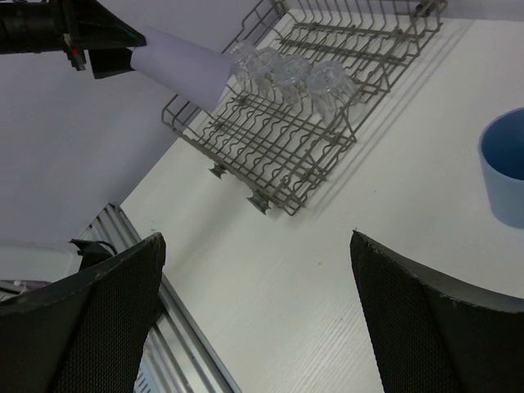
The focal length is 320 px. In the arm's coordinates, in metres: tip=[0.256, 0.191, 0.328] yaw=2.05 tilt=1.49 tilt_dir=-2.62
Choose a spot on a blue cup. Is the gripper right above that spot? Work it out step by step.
Blue cup: pixel (501, 146)
Spot straight below the gripper: (387, 347)
Error right in the picture ~ 0.174 m
Error up in the picture ~ 0.165 m
Picture right, in the arm's axes = (cos(yaw), sin(yaw)) = (cos(2.05), sin(2.05)) = (-0.461, 0.887)
Picture up, in the arm's axes = (-sin(yaw), cos(yaw)) = (-0.887, -0.461)
Move = error right * picture right + error up * picture up = 0.174 * (-0.461, 0.887) + 0.165 * (-0.887, -0.461) = (-0.227, 0.078) m
New position = tip + move = (0.256, 0.191) + (-0.227, 0.078) = (0.029, 0.269) m
Distance to move = sqrt((-0.227)**2 + 0.078**2) = 0.240 m
Lined up (within 0.02 m)? 0.240 >= 0.02, so no
